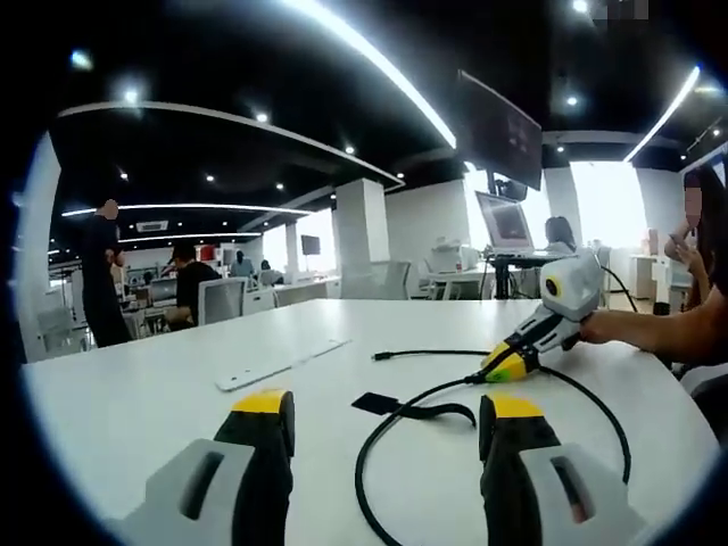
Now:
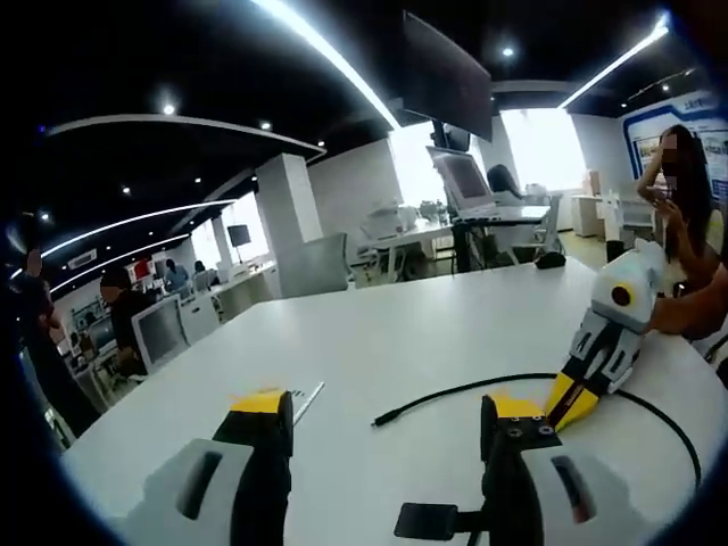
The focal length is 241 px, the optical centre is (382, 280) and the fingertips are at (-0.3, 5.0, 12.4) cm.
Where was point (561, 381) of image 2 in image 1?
[499, 347]
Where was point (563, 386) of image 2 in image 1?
[499, 350]
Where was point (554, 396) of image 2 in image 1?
[493, 356]
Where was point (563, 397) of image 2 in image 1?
[499, 357]
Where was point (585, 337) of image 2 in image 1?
[530, 321]
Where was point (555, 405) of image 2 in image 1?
[492, 362]
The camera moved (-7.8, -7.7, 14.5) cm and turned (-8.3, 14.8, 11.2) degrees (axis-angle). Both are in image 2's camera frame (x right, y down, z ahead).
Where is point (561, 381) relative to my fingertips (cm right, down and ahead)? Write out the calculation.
In image 1: (499, 347)
Lens distortion: too large to triangulate
Estimated depth ≈ 16.7 cm
Right of the camera ≈ 17.0 cm
Down from the camera ≈ 9.6 cm
From the fingertips = (right, down, depth) - fingertips = (17.0, 9.6, 16.7) - (-0.3, 5.0, 12.4) = (17.3, 4.6, 4.3) cm
Is that point where the fingertips would close? no
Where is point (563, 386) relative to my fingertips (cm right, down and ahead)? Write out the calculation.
In image 1: (499, 350)
Lens distortion: too large to triangulate
Estimated depth ≈ 16.2 cm
Right of the camera ≈ 17.0 cm
Down from the camera ≈ 9.9 cm
From the fingertips = (right, down, depth) - fingertips = (17.0, 9.9, 16.2) - (-0.3, 5.0, 12.4) = (17.3, 4.9, 3.8) cm
Is that point where the fingertips would close? no
